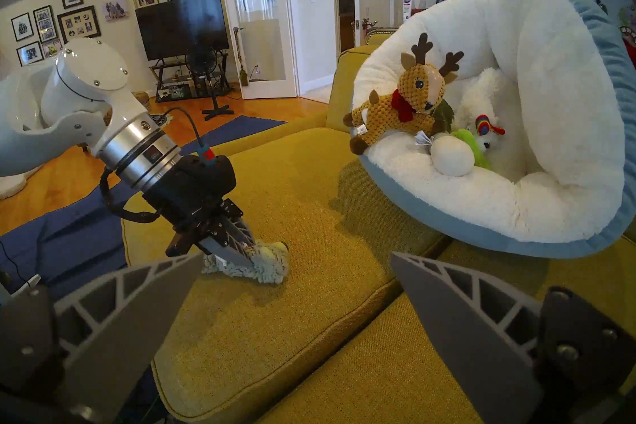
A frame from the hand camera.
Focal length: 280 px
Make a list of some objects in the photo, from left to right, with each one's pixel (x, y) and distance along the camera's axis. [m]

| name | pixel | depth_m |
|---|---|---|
| framed picture | [44, 16] | 3.172 |
| framed picture | [50, 49] | 3.417 |
| framed picture | [83, 22] | 3.583 |
| black pedestal fan | [201, 61] | 3.709 |
| reindeer plush toy | [410, 108] | 0.412 |

